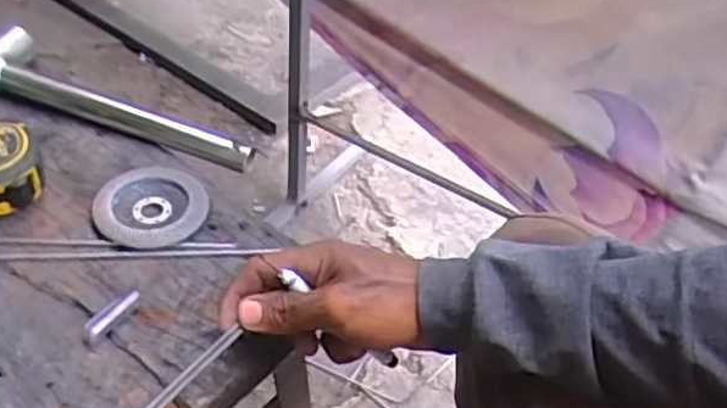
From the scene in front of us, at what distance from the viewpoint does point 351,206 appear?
115.5 cm

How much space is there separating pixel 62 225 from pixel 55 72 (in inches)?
32.11

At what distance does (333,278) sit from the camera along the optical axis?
0.44 meters

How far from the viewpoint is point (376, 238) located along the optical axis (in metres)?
1.12

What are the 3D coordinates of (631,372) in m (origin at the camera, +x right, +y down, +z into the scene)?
(0.139, 0.088, 0.387)

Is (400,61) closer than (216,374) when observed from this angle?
No

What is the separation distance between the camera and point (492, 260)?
412 millimetres

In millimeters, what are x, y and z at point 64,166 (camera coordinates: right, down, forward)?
(-236, -30, 583)

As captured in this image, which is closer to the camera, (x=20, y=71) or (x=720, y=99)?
(x=20, y=71)

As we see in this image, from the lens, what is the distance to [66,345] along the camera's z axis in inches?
18.57

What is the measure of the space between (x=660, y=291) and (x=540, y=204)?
1.914 ft

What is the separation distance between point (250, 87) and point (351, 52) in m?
0.22

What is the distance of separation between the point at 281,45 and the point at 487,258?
1.03 metres

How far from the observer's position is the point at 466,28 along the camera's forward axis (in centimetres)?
99.4

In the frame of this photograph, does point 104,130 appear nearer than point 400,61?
Yes

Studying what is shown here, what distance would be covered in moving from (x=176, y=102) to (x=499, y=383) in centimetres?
94.7

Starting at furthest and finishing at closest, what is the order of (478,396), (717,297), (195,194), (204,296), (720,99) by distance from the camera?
(720,99) → (195,194) → (204,296) → (478,396) → (717,297)

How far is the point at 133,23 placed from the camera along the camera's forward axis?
138.1cm

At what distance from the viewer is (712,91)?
0.83m

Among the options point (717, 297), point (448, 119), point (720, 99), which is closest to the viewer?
point (717, 297)

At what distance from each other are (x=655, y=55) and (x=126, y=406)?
2.302 ft

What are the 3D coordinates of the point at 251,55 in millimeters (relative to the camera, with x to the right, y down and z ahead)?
(-206, -273, 1368)

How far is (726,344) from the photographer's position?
36.0 cm
